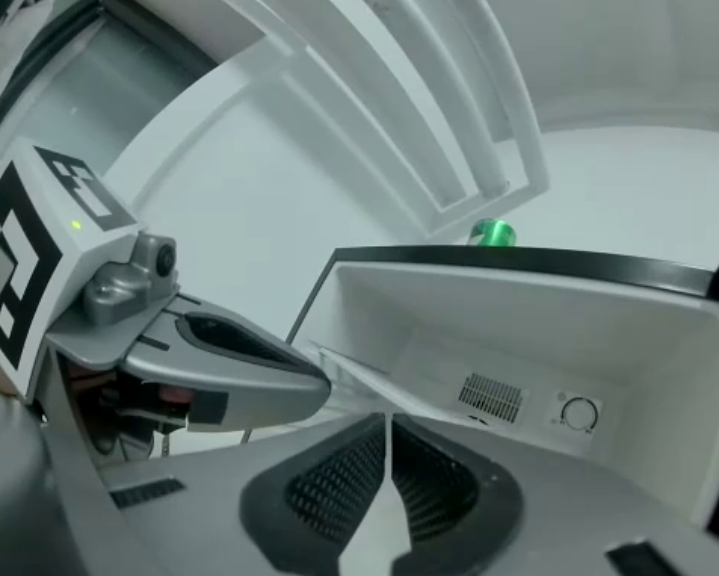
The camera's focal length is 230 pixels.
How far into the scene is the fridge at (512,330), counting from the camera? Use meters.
0.204m

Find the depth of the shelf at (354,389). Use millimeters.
339mm

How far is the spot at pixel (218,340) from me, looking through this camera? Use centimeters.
13.2cm

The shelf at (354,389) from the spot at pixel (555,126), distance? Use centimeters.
181.1cm

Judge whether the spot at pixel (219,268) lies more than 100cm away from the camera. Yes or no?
no

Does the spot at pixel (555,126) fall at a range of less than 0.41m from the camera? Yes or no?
no

